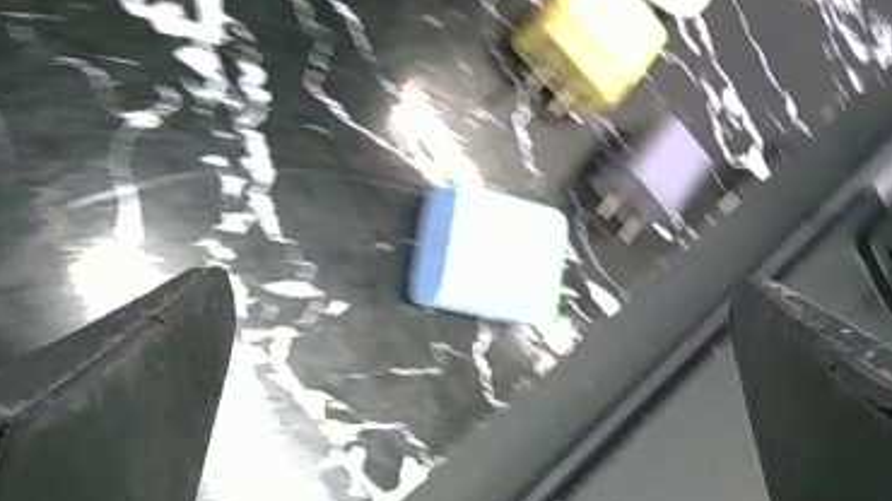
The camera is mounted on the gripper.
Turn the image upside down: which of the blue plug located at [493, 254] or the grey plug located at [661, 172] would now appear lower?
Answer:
the grey plug
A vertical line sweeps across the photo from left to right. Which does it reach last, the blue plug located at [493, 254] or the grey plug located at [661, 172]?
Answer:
the grey plug
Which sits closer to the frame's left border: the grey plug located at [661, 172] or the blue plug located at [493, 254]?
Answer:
the blue plug
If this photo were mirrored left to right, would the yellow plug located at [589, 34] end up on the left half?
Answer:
yes
